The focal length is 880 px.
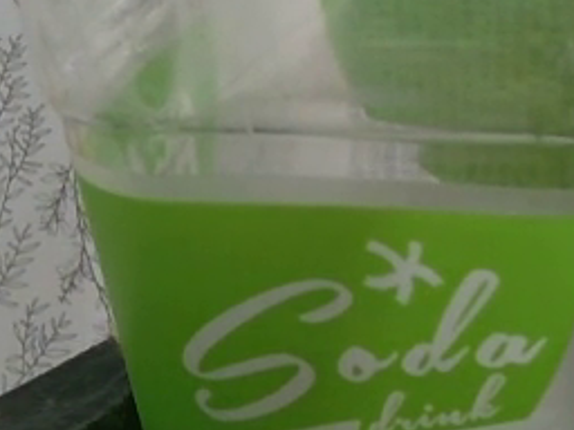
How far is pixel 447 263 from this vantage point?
0.06m

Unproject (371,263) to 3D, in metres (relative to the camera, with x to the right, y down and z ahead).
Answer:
(0.006, 0.004, 0.065)

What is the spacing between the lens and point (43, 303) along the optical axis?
1.136 ft

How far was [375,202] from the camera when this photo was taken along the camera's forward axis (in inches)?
2.48

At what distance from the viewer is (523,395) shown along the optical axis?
6.9cm

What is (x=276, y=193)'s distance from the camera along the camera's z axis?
6.5cm

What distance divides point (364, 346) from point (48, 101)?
0.29 m

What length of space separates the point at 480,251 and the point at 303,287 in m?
0.01

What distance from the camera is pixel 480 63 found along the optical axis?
0.06 metres

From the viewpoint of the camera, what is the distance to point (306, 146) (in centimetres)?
6.4

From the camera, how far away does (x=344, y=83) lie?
0.209 ft

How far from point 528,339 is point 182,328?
27mm

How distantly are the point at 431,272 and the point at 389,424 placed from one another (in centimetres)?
1.4

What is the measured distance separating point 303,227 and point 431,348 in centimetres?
1.4

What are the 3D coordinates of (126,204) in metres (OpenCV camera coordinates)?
(-0.012, -0.001, 0.071)

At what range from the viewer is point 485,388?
68mm

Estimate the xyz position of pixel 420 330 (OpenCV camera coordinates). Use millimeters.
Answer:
(10, 9, 67)
